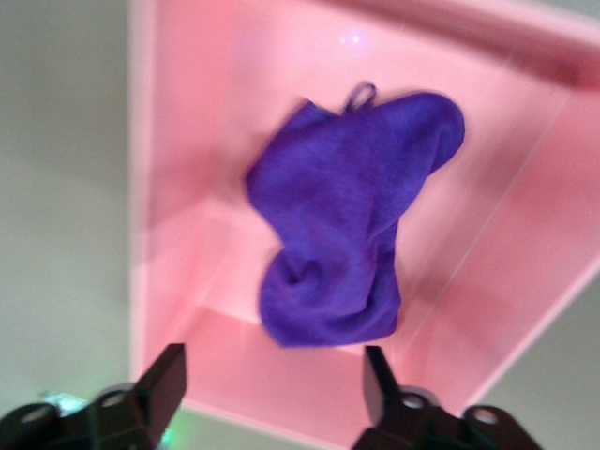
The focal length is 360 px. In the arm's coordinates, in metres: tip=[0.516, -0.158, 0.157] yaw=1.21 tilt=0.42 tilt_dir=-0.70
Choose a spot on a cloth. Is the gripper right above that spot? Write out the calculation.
Cloth: at (352, 235)
Spot straight below the gripper: (310, 225)
Gap right in the picture ≈ 0.031 m
Gap up in the picture ≈ -0.002 m
Picture right, in the arm's axes = (cos(yaw), sin(yaw)) = (cos(1.21), sin(1.21)) = (0.353, 0.936)
Picture up, in the arm's axes = (-sin(yaw), cos(yaw)) = (-0.936, 0.353)
Move = gap right · picture right + gap up · picture up = 0.031 · (0.353, 0.936) + (-0.002) · (-0.936, 0.353) = (0.013, 0.028) m
Target = tip + move = (0.516, -0.158) + (0.013, 0.028) = (0.529, -0.130) m
Length of the move = √(0.013² + 0.028²) = 0.031 m
Lined up (within 0.02 m)? 0.031 ≥ 0.02, so no
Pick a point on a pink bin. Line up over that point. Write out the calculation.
Pink bin: at (525, 272)
Spot straight below the gripper: (310, 225)
Gap right in the picture ≈ 0.140 m
Gap up in the picture ≈ -0.006 m
Picture right, in the arm's axes = (cos(yaw), sin(yaw)) = (cos(1.21), sin(1.21)) = (0.353, 0.936)
Picture up, in the arm's axes = (-sin(yaw), cos(yaw)) = (-0.936, 0.353)
Move = gap right · picture right + gap up · picture up = 0.140 · (0.353, 0.936) + (-0.006) · (-0.936, 0.353) = (0.055, 0.129) m
Target = tip + move = (0.516, -0.158) + (0.055, 0.129) = (0.571, -0.029) m
Length of the move = √(0.055² + 0.129²) = 0.140 m
Lined up before the move (within 0.02 m)? 0.140 ≥ 0.02, so no
